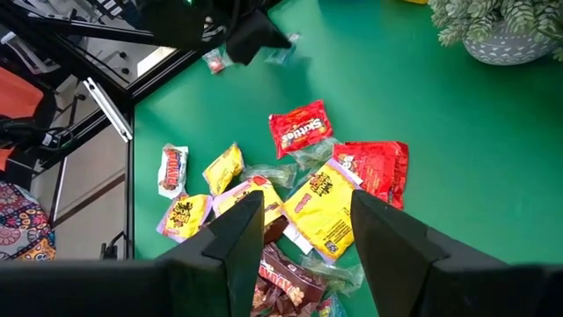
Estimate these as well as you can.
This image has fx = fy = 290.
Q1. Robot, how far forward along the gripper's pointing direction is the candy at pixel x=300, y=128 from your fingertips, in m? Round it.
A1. 0.29 metres

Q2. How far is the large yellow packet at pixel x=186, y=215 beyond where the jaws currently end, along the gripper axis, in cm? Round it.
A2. 24 centimetres

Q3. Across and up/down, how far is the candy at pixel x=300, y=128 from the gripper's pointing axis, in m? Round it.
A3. 0.01 metres right / 0.04 metres down

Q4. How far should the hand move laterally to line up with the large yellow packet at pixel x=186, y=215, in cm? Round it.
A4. 14 centimetres left

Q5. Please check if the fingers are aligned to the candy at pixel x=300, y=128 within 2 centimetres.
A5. no

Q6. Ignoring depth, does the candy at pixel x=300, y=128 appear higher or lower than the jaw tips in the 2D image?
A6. higher

